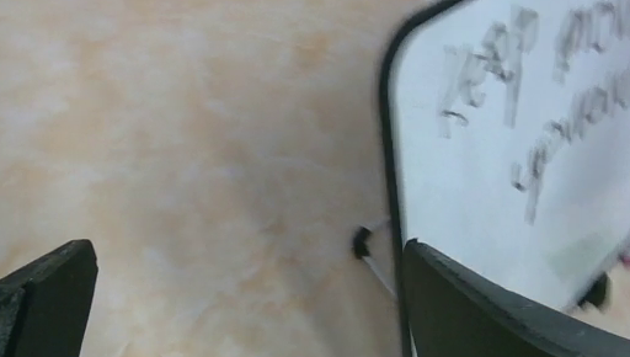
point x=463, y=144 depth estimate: 26cm.
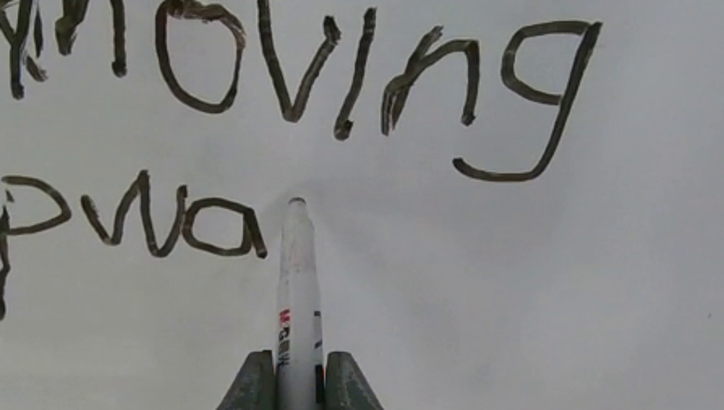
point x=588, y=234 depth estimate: 20cm.
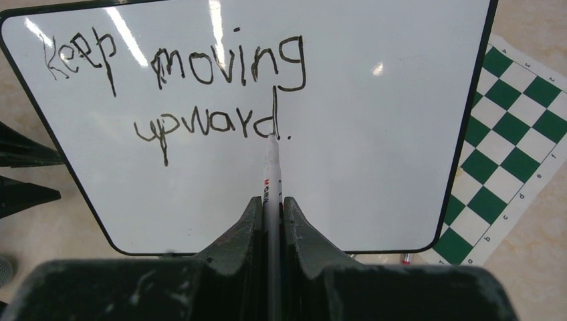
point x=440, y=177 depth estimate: 29cm.
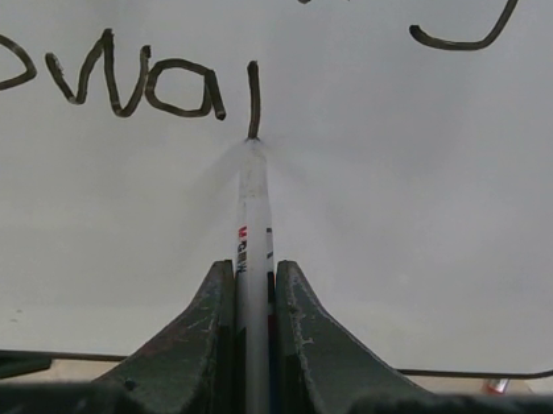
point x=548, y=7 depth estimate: 15cm.
